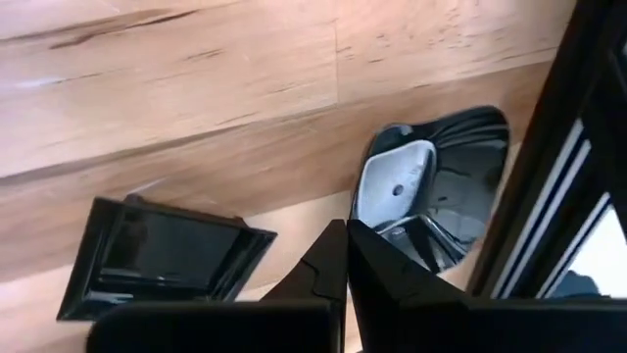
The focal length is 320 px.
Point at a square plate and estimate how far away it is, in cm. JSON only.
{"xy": [162, 259], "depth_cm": 12.4}
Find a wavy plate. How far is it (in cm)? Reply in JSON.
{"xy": [431, 191], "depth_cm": 15.9}
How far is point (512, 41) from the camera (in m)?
0.128
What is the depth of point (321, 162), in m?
0.135
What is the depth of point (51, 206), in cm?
11.0
